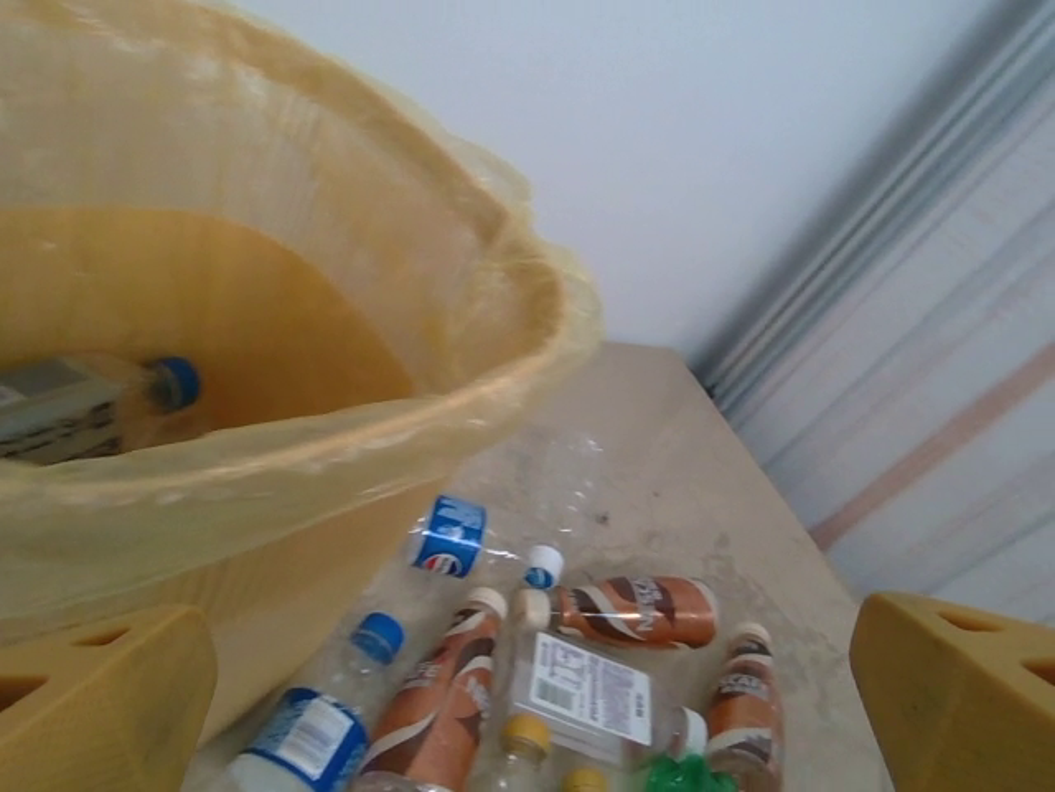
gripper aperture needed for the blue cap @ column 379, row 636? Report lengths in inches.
1.1 inches
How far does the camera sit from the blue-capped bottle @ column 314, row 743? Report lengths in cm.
32.6 centimeters
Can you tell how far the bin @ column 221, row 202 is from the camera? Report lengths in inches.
13.7 inches
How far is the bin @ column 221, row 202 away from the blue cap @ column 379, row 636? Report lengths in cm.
27.2 centimeters
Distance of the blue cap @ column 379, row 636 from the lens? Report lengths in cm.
40.1 centimeters
